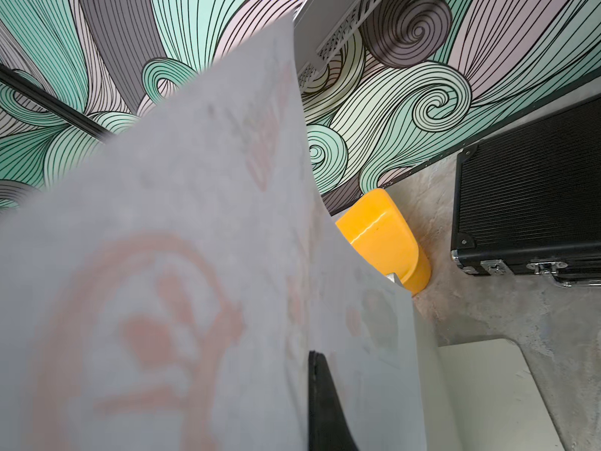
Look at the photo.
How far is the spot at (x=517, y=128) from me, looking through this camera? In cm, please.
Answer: approximately 37.7 centimetres
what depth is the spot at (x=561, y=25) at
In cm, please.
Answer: approximately 38.3 centimetres
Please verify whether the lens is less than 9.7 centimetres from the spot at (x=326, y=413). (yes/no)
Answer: yes
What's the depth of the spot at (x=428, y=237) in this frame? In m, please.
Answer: approximately 0.477 metres
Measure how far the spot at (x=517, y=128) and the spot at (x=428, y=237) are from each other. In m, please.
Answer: approximately 0.205 metres
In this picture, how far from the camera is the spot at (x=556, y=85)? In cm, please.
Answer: approximately 44.1 centimetres
